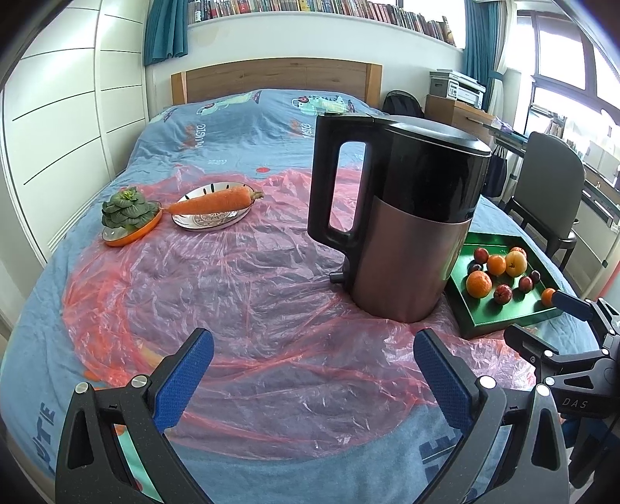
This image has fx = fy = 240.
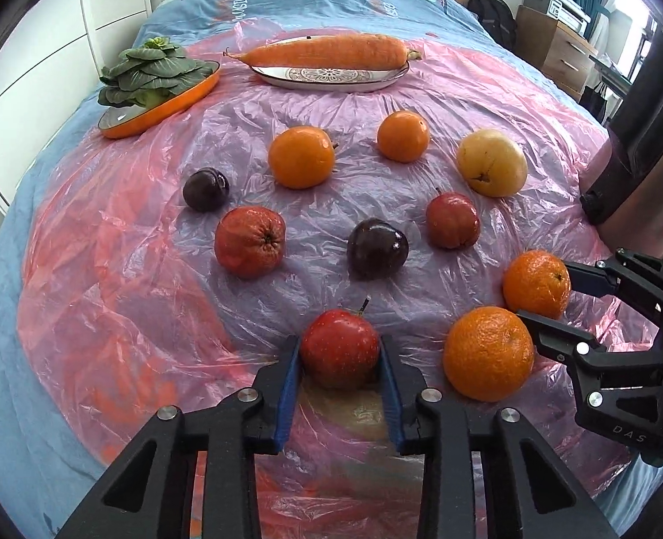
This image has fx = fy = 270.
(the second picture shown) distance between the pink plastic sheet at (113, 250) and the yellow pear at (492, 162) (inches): 9.4
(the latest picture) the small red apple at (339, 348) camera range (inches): 3.9
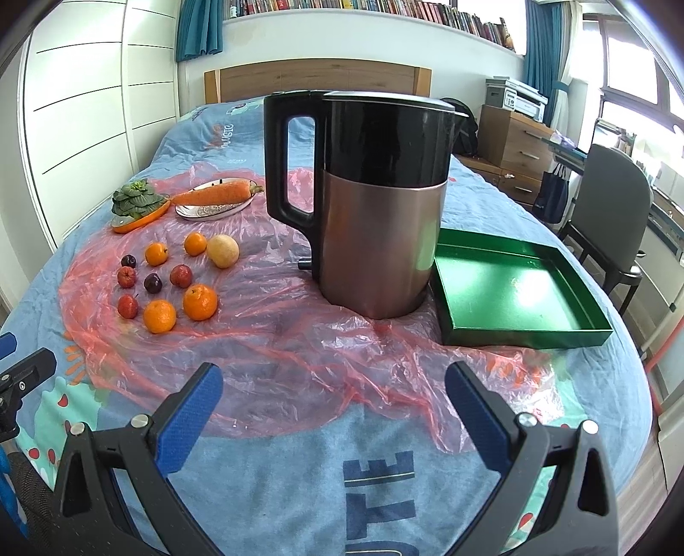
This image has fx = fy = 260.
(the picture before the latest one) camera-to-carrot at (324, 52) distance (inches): 8.8
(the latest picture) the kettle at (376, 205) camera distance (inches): 8.7
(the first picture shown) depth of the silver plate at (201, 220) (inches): 17.5
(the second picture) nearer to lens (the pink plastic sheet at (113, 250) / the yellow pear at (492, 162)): pink plastic sheet
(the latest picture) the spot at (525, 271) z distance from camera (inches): 14.6
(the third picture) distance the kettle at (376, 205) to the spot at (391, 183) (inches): 1.0
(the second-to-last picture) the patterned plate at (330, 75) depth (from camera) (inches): 9.5
